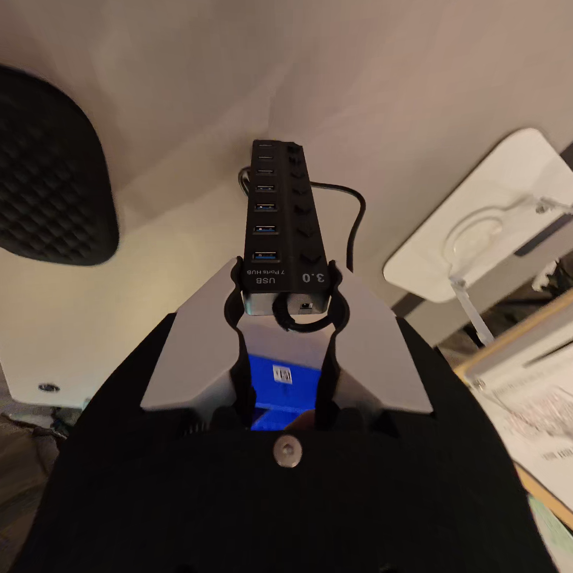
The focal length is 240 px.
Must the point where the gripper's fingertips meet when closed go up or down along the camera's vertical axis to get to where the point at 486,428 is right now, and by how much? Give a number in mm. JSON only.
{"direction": "down", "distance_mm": 49}

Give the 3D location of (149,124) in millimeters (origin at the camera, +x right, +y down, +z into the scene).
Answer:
(-127, -151, 223)

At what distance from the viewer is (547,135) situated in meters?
0.265

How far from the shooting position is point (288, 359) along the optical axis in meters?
0.501

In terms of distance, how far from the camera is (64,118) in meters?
0.203

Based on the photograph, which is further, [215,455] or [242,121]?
[242,121]

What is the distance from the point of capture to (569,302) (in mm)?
204

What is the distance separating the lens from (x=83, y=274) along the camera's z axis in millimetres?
317

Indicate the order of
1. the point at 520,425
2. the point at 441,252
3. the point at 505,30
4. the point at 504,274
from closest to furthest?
the point at 505,30, the point at 520,425, the point at 441,252, the point at 504,274

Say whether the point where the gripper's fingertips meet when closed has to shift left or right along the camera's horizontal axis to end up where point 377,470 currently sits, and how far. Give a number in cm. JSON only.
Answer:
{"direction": "right", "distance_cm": 1.7}

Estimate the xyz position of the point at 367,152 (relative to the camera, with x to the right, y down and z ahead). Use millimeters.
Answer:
(87, -144, 258)

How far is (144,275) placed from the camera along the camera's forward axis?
1.080ft

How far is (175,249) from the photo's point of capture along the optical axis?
309 mm

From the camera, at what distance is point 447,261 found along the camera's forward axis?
0.363 metres

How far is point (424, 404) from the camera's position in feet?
0.206

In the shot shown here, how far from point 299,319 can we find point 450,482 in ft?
1.239

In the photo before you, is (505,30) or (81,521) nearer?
(81,521)

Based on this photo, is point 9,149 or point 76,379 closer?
point 9,149

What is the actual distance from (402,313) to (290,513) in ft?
1.482

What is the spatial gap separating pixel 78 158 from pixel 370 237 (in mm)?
328

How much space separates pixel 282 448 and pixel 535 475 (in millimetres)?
378

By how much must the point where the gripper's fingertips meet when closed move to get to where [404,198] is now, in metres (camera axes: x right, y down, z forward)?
(0.145, -0.094, 0.143)

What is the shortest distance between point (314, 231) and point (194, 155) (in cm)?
17.8

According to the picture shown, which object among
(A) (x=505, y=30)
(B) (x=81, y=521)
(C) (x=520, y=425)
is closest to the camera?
(B) (x=81, y=521)

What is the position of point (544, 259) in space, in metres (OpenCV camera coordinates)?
(0.416, -0.044, 0.388)

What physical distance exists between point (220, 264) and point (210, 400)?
0.927 feet

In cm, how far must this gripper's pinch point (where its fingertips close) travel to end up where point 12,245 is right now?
32.3
